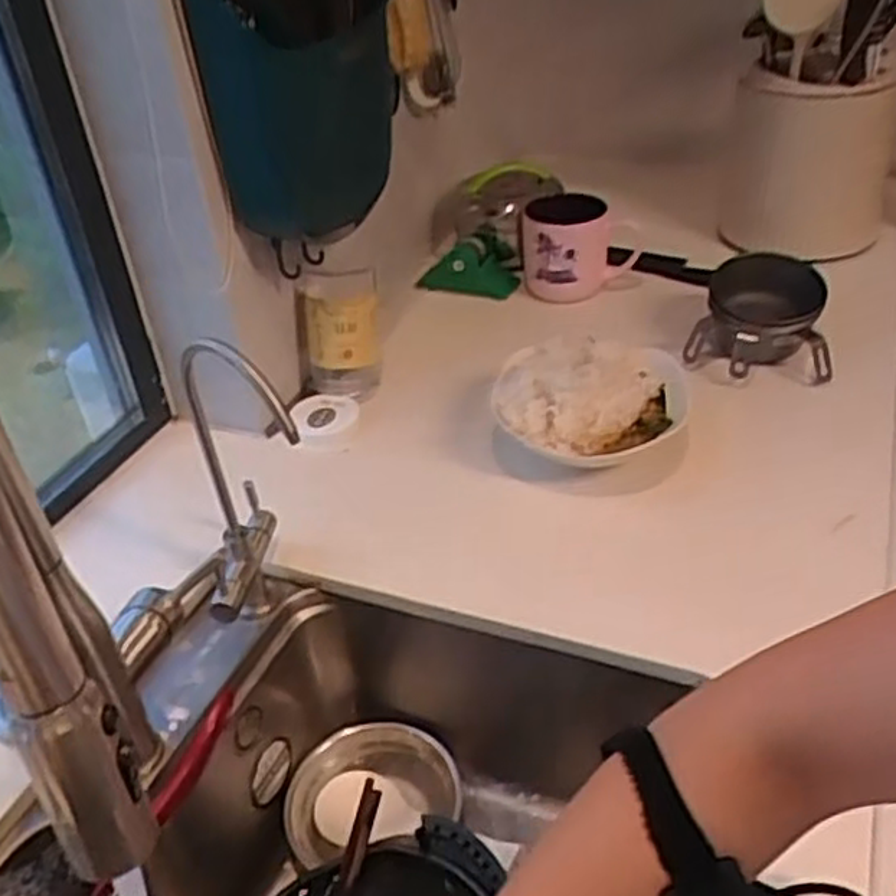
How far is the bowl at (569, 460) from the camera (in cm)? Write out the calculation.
Opposite edges: (492, 416), (689, 416)
Physical size ≈ 18.9 cm
Size in the image = 689 - 492 = 197 px
Focal length ≈ 920 px
Depth = focal length · physical size / size in the image = 920 · 18.9 / 197 = 88.3 cm
